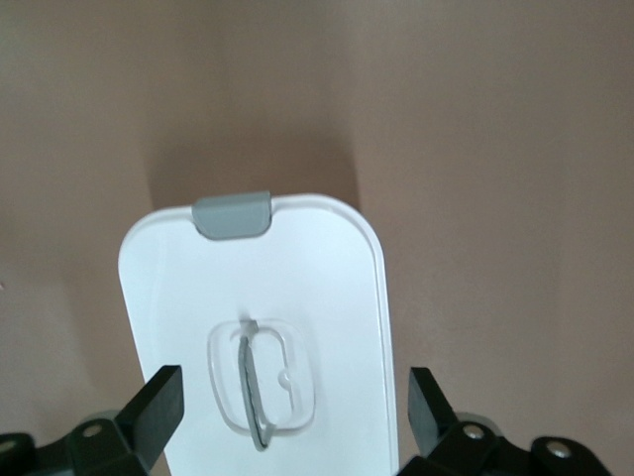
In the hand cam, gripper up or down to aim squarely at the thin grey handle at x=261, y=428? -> down
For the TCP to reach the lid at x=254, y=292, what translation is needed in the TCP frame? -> 5 cm left, 1 cm up, 16 cm forward
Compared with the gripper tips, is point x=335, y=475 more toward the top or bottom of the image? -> bottom
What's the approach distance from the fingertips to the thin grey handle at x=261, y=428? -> around 18 cm
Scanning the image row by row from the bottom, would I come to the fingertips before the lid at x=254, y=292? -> yes
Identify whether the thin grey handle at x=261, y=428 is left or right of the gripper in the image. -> left
